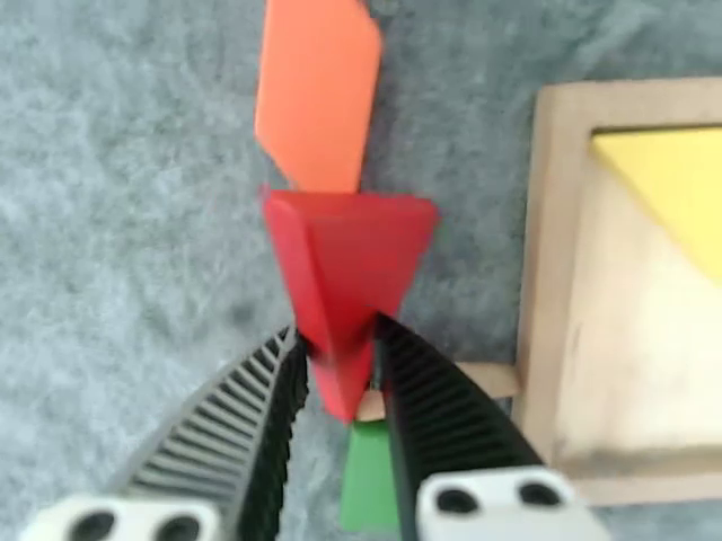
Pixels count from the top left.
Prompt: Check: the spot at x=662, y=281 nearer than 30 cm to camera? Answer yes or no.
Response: yes

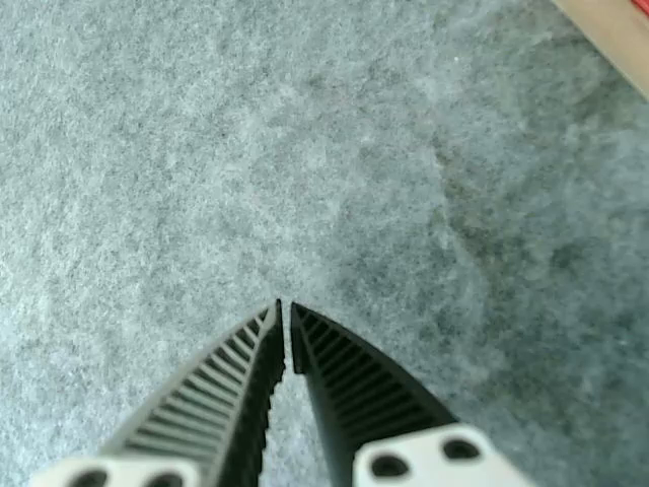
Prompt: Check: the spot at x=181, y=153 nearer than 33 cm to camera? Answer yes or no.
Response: yes

